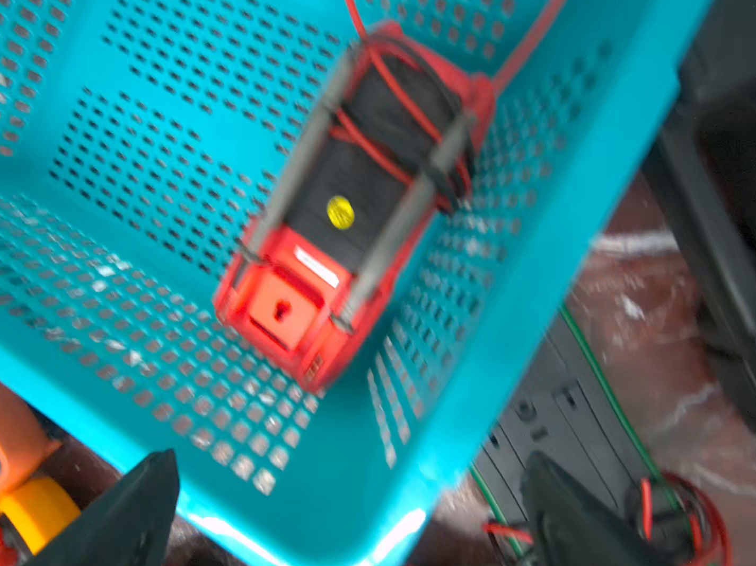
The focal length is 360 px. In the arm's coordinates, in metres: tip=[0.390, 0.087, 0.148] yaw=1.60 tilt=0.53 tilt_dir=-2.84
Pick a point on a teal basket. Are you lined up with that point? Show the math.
Teal basket: pixel (78, 100)
Going straight down, the gripper lands at: (374, 373)
Offset right in the picture ≈ -0.217 m
Offset up in the picture ≈ 0.170 m
Picture right, in the arm's axes = (cos(yaw), sin(yaw)) = (cos(1.60), sin(1.60)) = (-0.029, 1.000)
Picture up, in the arm's axes = (-sin(yaw), cos(yaw)) = (-1.000, -0.029)
Move = offset right * picture right + offset up * picture up = -0.217 * (-0.029, 1.000) + 0.170 * (-1.000, -0.029) = (-0.164, -0.222) m
Goal = tip + move = (0.390, 0.087) + (-0.164, -0.222) = (0.226, -0.135) m
Length of the move = sqrt((-0.164)^2 + (-0.222)^2) = 0.276 m
Lined up (within 0.02 m)? 0.276 >= 0.02, so no
